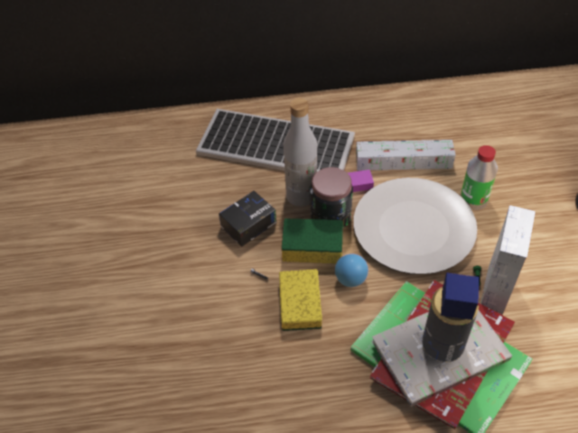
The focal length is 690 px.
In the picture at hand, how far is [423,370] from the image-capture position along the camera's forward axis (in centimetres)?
104.3

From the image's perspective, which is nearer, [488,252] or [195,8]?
[488,252]

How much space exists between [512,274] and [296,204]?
0.43m

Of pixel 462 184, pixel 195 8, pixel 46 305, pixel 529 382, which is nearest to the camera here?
pixel 529 382

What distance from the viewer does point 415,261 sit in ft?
3.95

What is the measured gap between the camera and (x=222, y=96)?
159.2 centimetres

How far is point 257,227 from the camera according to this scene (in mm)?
1243

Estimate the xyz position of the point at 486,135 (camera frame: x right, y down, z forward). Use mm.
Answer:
(405, -166, 1407)

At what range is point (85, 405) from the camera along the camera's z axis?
106.2cm

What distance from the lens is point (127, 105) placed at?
1.58m

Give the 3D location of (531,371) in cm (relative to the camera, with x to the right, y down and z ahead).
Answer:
(38.1, 24.3, 107.6)

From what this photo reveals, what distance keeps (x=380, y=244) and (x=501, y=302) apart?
233 mm

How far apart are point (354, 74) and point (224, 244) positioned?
22.67 inches

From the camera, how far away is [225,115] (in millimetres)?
1448

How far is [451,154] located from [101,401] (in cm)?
77.4

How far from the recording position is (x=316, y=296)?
1.14 m

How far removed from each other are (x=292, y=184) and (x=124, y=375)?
1.463 ft

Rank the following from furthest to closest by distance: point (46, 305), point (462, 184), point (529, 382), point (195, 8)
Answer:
1. point (195, 8)
2. point (462, 184)
3. point (46, 305)
4. point (529, 382)

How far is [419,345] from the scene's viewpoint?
1.07 meters

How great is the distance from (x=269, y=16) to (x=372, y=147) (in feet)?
1.20

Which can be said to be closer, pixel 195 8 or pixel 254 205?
pixel 254 205

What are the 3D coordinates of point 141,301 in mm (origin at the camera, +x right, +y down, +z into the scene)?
(-254, 147, 1179)
